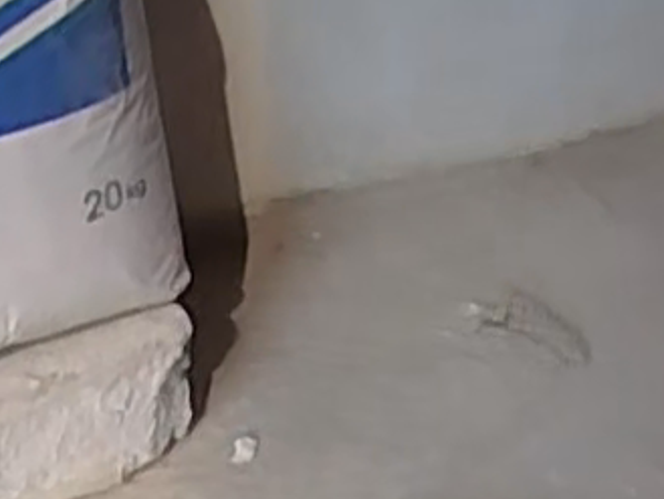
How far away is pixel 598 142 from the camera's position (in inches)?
43.57

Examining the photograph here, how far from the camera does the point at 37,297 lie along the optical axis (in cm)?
69.1

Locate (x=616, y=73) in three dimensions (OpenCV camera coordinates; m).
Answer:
(0.243, -0.150, 1.072)

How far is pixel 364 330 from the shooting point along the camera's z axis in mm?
931

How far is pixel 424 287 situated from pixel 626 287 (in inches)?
6.02

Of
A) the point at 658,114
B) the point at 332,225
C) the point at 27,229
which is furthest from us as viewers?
the point at 658,114

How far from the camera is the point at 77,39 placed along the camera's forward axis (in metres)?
0.642

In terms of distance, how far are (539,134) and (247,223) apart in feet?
0.895

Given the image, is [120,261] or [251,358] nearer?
[120,261]

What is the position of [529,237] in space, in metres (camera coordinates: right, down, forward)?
(0.154, -0.009, 0.987)

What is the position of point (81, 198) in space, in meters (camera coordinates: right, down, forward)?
(-0.129, -0.027, 0.679)

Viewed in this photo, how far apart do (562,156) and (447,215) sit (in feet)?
0.458

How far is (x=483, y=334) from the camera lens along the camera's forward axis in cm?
92.5

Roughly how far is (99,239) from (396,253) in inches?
13.51

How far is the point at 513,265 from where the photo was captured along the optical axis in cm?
95.8

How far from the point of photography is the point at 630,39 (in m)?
1.043

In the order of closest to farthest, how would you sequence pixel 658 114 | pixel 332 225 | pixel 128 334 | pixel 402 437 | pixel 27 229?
1. pixel 27 229
2. pixel 128 334
3. pixel 402 437
4. pixel 332 225
5. pixel 658 114

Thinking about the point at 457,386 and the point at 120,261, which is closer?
the point at 120,261

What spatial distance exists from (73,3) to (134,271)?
0.165 metres

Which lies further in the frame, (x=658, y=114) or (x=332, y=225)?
(x=658, y=114)

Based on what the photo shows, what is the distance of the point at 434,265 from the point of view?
978 millimetres

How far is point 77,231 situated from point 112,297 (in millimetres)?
56

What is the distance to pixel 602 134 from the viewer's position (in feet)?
3.640
